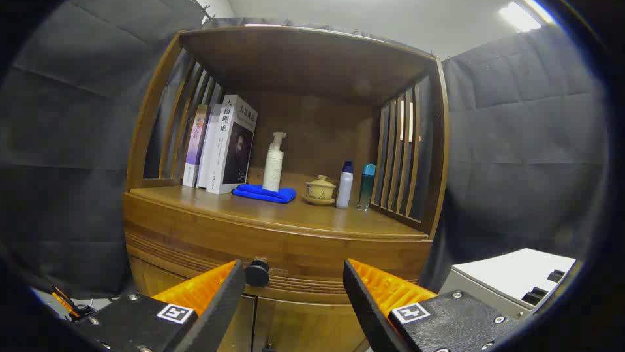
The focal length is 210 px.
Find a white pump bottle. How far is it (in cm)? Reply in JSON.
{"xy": [275, 155], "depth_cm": 54.9}
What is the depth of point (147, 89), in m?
0.292
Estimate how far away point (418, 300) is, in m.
0.073
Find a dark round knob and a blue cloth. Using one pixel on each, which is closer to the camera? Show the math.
Dark round knob: pixel (258, 269), depth: about 23.1 cm
Blue cloth: pixel (246, 191), depth: about 50.1 cm
Depths: 23.1 < 50.1
Closer to the camera: dark round knob
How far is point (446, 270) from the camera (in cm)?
79.7
